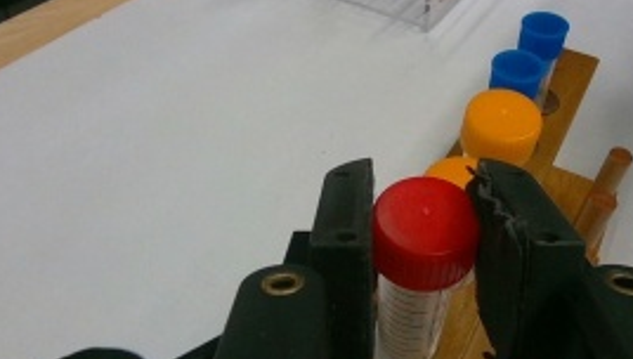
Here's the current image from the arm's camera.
Which is nearer in depth, the surface at (282, 5) or the surface at (5, 178)?
=> The surface at (5, 178).
Compute the depth of the surface at (397, 114) in camera coordinates.
=> 13 in.
How much distance separates the camera from the surface at (603, 138)?
=> 12 in.
